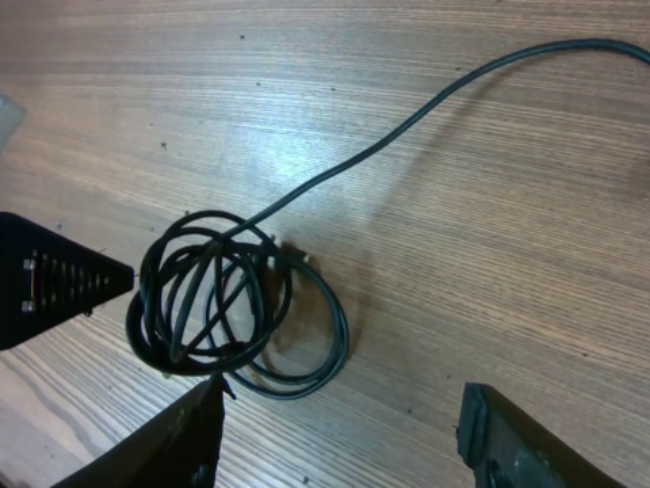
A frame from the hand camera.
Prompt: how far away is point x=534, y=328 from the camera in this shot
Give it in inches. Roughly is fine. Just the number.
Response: 11

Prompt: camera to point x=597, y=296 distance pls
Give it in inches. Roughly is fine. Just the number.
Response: 10

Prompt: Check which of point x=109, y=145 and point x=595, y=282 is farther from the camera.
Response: point x=109, y=145

